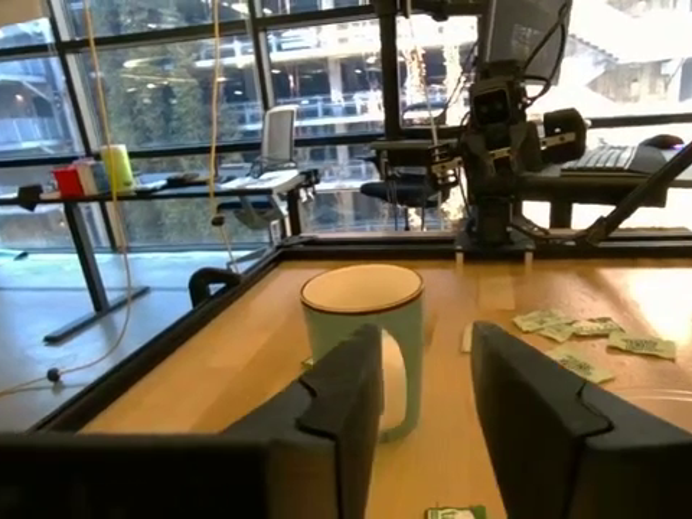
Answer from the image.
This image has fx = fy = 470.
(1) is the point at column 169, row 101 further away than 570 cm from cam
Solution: no
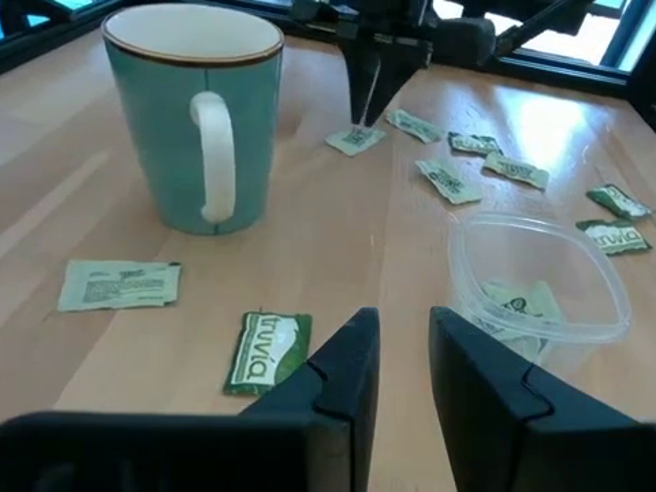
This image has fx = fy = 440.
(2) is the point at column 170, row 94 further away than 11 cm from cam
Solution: yes
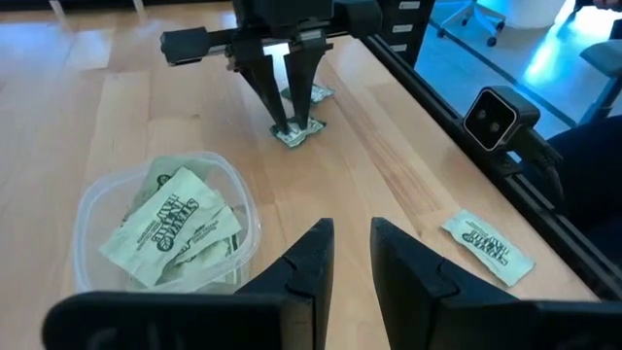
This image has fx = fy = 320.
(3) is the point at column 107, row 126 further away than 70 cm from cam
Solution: no
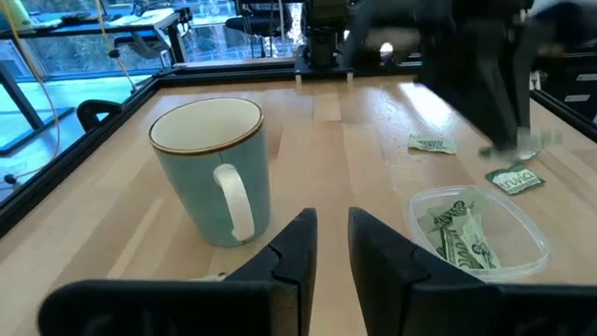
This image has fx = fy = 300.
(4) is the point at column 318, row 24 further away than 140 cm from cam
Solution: no
